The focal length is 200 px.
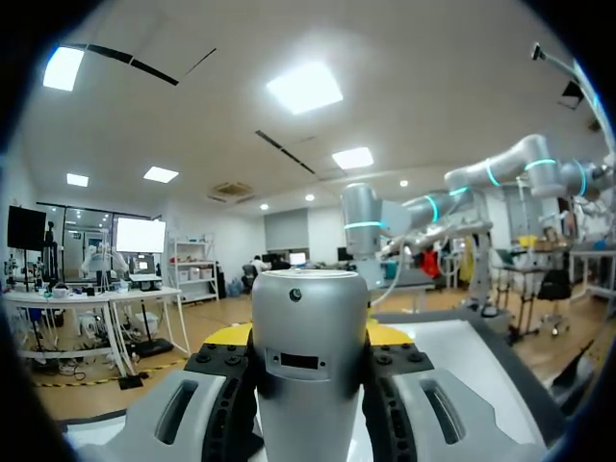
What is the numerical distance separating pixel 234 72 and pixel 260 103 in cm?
52.7

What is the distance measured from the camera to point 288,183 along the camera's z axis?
4250 millimetres

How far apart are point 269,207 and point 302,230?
1.150 meters

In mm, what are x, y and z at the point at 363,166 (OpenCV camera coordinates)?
(940, -1335, 3546)

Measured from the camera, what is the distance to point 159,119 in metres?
1.605

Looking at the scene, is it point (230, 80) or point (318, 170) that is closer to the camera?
point (230, 80)

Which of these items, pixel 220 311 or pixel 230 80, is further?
pixel 220 311

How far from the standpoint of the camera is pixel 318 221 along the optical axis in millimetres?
5305

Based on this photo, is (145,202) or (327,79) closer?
(327,79)

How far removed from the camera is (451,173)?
0.626 m

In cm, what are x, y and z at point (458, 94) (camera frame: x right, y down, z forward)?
(167.4, -164.4, 143.7)

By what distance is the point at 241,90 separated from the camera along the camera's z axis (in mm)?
1573

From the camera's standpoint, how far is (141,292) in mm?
1392

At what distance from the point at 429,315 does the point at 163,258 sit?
16.372 ft

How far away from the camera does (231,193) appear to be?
14.689 feet

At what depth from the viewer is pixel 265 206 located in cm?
539.6

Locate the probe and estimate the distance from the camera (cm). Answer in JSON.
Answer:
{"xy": [308, 357], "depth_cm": 6.8}

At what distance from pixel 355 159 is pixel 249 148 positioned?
1752mm
